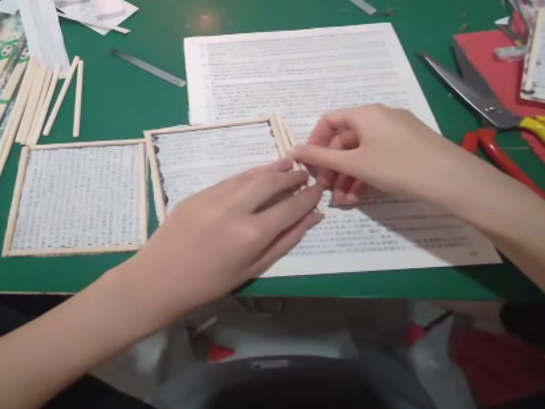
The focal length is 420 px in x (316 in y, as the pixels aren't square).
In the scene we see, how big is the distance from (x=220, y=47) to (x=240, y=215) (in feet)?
0.686

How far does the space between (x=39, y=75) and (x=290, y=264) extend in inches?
11.33

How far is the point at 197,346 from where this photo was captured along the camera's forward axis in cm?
103.2

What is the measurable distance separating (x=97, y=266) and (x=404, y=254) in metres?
0.207

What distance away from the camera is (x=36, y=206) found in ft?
0.980

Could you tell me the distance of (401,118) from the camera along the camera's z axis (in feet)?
0.843

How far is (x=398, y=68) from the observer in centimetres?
34.3

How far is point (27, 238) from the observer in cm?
29.2

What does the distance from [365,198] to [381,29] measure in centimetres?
19.9

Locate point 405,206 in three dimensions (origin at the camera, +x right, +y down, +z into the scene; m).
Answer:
(0.089, -0.002, 0.316)

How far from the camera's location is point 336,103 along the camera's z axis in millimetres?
333

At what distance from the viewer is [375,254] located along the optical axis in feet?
1.020

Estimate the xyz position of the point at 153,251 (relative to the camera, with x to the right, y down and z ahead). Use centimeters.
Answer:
(-7.2, 3.6, 26.1)

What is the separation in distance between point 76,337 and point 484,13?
45.5cm

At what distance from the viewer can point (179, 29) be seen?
339 millimetres

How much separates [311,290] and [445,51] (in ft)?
0.905

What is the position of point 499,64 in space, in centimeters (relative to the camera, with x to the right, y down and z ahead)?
(18.7, -15.5, 35.2)

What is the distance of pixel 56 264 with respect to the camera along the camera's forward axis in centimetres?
29.9
